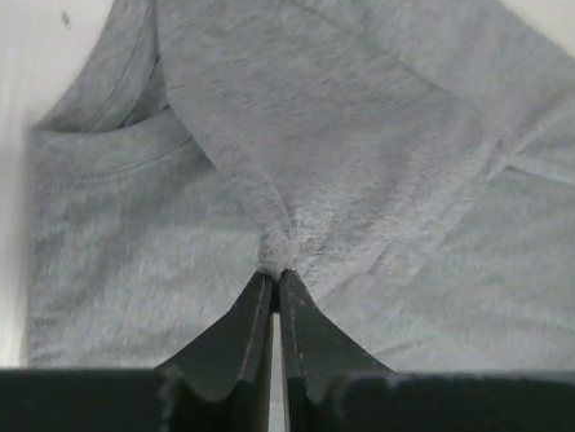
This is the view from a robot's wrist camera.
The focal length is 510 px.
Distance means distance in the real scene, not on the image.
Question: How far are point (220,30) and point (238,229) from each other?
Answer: I get 10.1 cm.

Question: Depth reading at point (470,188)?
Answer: 33.3 cm from the camera.

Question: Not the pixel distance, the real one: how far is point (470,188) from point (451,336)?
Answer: Approximately 11.0 cm.

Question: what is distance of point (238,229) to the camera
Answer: It's 26.6 cm away.

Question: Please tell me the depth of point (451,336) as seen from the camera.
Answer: Estimated at 36.4 cm.

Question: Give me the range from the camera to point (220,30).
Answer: It's about 25.1 cm away.

